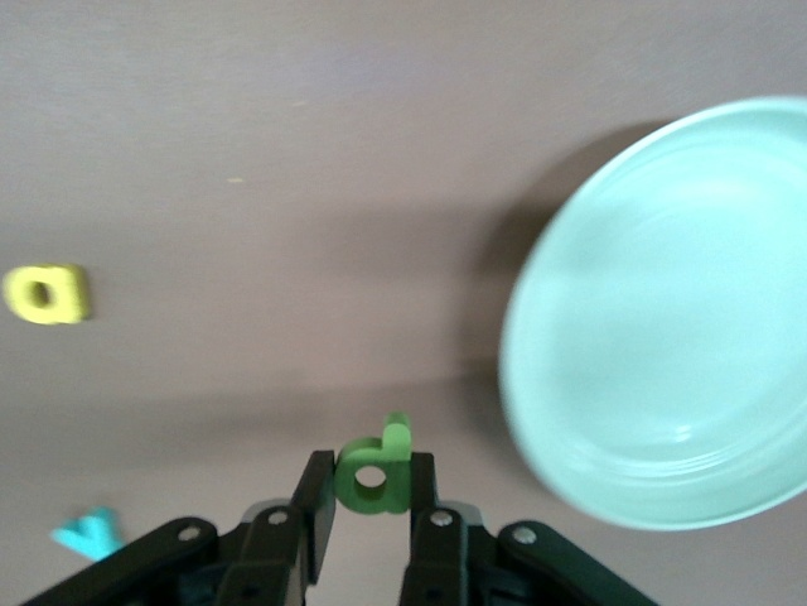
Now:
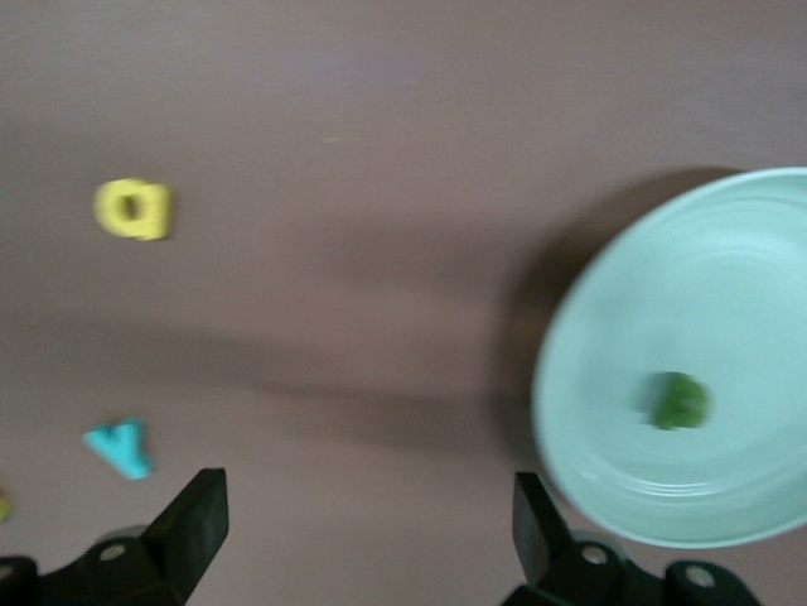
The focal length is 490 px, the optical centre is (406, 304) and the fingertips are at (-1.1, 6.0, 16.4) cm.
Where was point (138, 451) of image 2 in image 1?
[114, 541]
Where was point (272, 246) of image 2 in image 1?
[201, 301]
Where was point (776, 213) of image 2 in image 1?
[720, 157]
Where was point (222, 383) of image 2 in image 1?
[183, 451]
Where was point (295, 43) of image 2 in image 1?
[172, 90]
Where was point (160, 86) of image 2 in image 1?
[42, 164]
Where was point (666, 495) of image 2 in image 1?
[672, 474]
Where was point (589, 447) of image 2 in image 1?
[580, 436]
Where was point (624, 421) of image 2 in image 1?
[613, 401]
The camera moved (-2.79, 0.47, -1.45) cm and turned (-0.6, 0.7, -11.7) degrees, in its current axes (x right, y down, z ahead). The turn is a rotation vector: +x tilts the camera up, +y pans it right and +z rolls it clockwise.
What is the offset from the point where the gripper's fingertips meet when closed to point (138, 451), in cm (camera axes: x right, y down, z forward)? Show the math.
In image 1: (114, 541)
Lens distortion: small
Corrected for the turn = (114, 541) rotated by (0.6, -0.7, 11.7) degrees = (65, 472)
Disparity in x = 65 - 138 = -73 px
Pixels from centre = 65 - 406 = -341 px
Depth = (focal length * move right - pixels from centre * move ahead) / disparity = (490 * (-2.79) - (-341) * (-1.45)) / (-73) = (-1367.1 - 494.45) / (-73) = -1861.55 / (-73) = 25.5 cm
Right of the camera ~ -14.1 cm
Down from the camera ~ 7.7 cm
From the fingertips = (right, down, depth) - fingertips = (-14.1, 7.7, 25.5) - (-1.1, 6.0, 16.4) = (-13.0, 1.7, 9.1) cm
Between the fingers? no
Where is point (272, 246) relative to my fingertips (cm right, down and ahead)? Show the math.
In image 1: (201, 301)
Lens distortion: small
Corrected for the turn = (201, 301) rotated by (0.6, -0.7, 11.7) degrees = (199, 254)
Disparity in x = 199 - 272 = -73 px
Pixels from centre = 199 - 406 = -207 px
Depth = (focal length * move right - pixels from centre * move ahead) / disparity = (490 * (-2.79) - (-207) * (-1.45)) / (-73) = (-1367.1 - 300.15) / (-73) = -1667.25 / (-73) = 22.8 cm
Right of the camera = (x - centre x) * depth / focal length = (272 - 406) * 22.8 / 490 = -6.2 cm
Down from the camera = (y - centre y) * depth / focal length = (246 - 304) * 22.8 / 490 = -2.7 cm
From the fingertips = (right, down, depth) - fingertips = (-6.2, -2.7, 22.8) - (-1.1, 6.0, 16.4) = (-5.1, -8.7, 6.4) cm
Between the fingers? no
